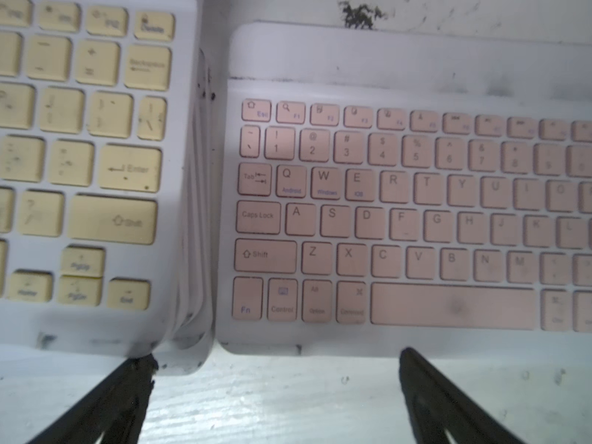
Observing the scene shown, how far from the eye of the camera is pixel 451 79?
138 millimetres

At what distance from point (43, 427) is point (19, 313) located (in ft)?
0.24

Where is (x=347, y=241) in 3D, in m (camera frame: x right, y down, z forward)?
(0.025, 0.009, 0.129)

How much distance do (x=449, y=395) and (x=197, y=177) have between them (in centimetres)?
11.7

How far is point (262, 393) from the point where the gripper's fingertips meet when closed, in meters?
0.04

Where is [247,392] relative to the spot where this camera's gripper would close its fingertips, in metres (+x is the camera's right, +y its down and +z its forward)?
(-0.017, 0.029, 0.027)

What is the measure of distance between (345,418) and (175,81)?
0.16 metres

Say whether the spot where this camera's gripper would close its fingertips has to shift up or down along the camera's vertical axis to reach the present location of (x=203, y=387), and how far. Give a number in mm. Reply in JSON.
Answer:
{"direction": "down", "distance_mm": 26}

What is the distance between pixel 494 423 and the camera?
68mm

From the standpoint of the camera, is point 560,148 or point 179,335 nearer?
point 179,335

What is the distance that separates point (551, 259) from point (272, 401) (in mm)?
156

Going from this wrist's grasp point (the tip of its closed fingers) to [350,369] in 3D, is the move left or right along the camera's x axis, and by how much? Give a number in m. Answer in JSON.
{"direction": "right", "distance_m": 0.034}

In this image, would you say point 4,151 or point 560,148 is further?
point 560,148

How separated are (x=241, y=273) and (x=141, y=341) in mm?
49

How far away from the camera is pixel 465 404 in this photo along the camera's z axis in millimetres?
72

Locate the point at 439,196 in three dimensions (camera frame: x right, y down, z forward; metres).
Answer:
(0.073, -0.012, 0.135)

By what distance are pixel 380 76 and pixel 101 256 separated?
0.15 metres

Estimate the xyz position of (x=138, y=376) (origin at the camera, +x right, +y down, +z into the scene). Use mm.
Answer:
(-54, 50, 82)

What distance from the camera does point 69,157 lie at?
8.3 cm

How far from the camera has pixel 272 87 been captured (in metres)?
0.12

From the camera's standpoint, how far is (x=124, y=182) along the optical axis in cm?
8.5

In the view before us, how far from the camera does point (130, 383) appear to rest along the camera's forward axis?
77 millimetres

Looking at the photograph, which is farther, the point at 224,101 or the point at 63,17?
the point at 224,101

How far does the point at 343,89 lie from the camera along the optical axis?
13.1 centimetres

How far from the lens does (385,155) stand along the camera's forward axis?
0.434 ft
